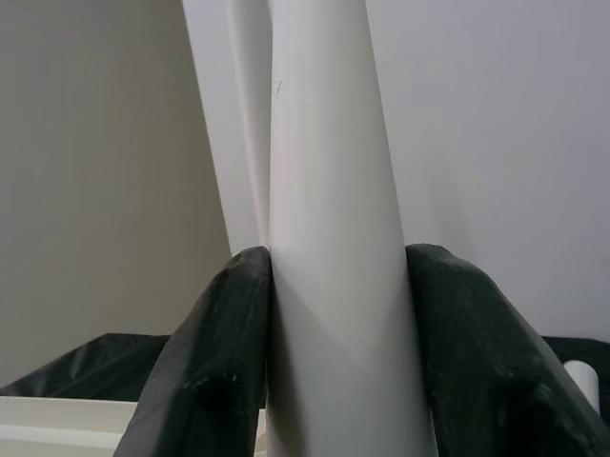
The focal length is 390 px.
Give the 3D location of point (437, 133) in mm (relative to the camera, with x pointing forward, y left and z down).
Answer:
(397, -134, -90)

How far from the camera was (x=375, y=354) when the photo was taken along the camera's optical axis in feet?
0.239

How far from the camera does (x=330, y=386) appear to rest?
2.83 inches

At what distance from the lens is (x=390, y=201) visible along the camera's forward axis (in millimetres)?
87

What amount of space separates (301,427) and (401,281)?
0.034 meters

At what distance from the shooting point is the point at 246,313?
6.7 centimetres

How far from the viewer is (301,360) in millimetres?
75

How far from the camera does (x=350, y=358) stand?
0.237ft

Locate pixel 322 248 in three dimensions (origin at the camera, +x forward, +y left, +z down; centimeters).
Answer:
(8.0, -0.3, 0.5)

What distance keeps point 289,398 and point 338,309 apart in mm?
20

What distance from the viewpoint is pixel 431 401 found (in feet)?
0.241

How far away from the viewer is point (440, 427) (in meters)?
0.070

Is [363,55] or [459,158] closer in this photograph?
[363,55]

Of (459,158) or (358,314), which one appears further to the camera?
(459,158)

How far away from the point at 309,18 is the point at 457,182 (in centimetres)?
33.9

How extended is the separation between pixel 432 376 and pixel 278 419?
0.030 m

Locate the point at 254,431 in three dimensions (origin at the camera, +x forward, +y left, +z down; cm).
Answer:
(6.3, 0.9, 3.4)

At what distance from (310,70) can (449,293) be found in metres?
0.058

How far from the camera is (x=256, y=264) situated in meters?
0.080
